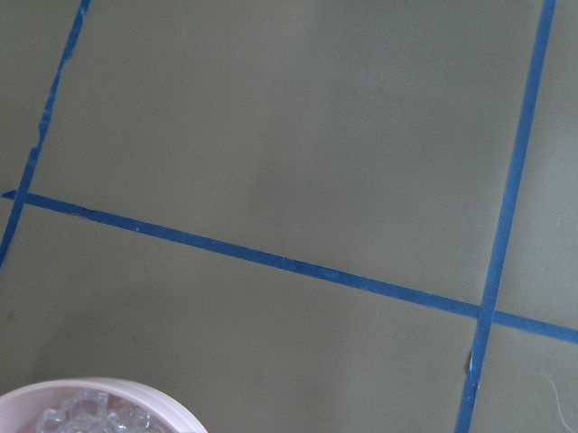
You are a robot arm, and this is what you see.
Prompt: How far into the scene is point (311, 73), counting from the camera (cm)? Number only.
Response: 35.4

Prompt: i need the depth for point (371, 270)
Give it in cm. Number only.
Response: 32.9

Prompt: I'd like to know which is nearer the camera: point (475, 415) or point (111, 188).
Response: point (475, 415)

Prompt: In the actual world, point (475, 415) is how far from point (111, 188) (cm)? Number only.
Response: 34.2

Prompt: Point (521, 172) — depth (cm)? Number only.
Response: 32.7

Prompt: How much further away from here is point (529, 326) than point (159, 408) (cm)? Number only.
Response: 6.9

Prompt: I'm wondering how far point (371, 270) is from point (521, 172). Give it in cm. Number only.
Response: 14.0

